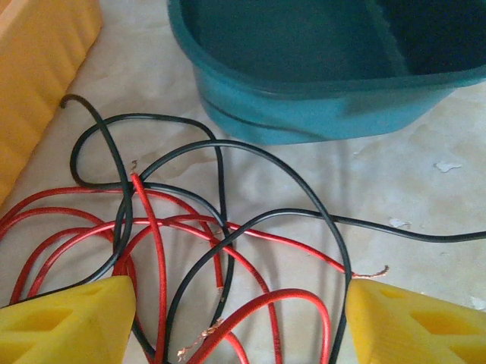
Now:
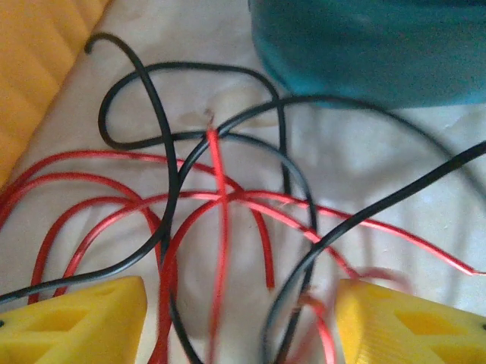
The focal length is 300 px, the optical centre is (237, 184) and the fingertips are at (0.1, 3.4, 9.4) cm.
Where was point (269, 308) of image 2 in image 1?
[215, 309]
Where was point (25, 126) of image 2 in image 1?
[11, 171]
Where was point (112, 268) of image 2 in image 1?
[84, 281]
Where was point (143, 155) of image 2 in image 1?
[105, 191]
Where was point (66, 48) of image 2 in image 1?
[45, 106]
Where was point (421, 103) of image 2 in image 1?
[334, 138]
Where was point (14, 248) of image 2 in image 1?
[0, 273]
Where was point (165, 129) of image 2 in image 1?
[121, 170]
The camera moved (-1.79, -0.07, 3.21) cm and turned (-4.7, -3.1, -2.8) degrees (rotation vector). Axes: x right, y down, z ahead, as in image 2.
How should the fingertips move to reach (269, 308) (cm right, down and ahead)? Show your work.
In image 1: (215, 309)
Lens distortion: small
Without the rotation = (215, 309) rotated by (4.7, 3.1, 2.8) degrees = (226, 280)
Disparity in x = 226 - 269 = -43 px
Pixels from centre = 226 - 237 = -11 px
Depth = (focal length · move right - pixels from centre · move ahead) / disparity = (300 · (-1.79) - (-11) · 3.21) / (-43) = (-537 - (-35.31)) / (-43) = -501.69 / (-43) = 11.7 cm
Right of the camera = (x - centre x) · depth / focal length = (269 - 237) · 11.7 / 300 = 1.2 cm
Down from the camera = (y - centre y) · depth / focal length = (308 - 184) · 11.7 / 300 = 4.8 cm
From the fingertips = (right, down, depth) - fingertips = (1.2, 4.8, 11.7) - (0.1, 3.4, 9.4) = (1.1, 1.4, 2.3) cm
If I closed now, would that point be between the fingertips? no
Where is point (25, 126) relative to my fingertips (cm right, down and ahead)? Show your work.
In image 1: (11, 171)
Lens distortion: small
Without the rotation = (11, 171) rotated by (4.7, 3.1, 2.8) degrees = (35, 137)
Disparity in y = 137 - 126 = 11 px
Pixels from centre = 137 - 184 = -47 px
Depth = (focal length · move down - pixels from centre · move ahead) / disparity = (300 · (-0.07) - (-47) · 3.21) / 11 = (-21 - (-150.87)) / 11 = 129.87 / 11 = 11.8 cm
Right of the camera ≈ -8.5 cm
Down from the camera ≈ -2.3 cm
From the fingertips = (right, down, depth) - fingertips = (-8.5, -2.3, 11.8) - (0.1, 3.4, 9.4) = (-8.6, -5.7, 2.4) cm
If I closed now, would that point be between the fingertips? no
